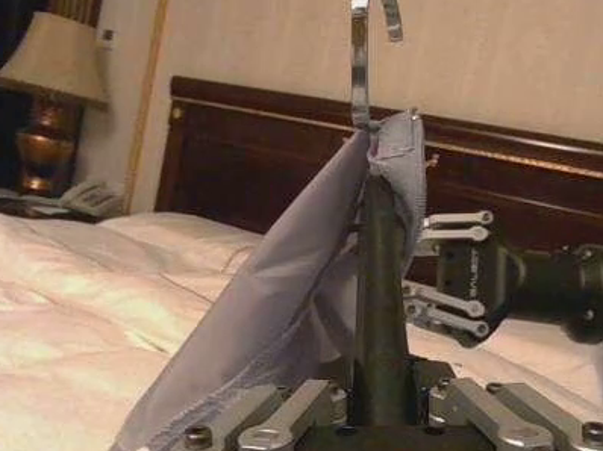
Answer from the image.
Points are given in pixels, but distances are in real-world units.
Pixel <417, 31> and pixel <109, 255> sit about 1.2 meters from each other.
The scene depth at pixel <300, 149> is 2.1 meters.
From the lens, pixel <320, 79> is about 2.2 meters away.
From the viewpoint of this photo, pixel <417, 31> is 2.0 meters away.
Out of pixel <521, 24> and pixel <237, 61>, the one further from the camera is pixel <237, 61>.
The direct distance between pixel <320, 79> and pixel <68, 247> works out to 1.1 meters.
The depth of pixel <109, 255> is 1.5 meters.
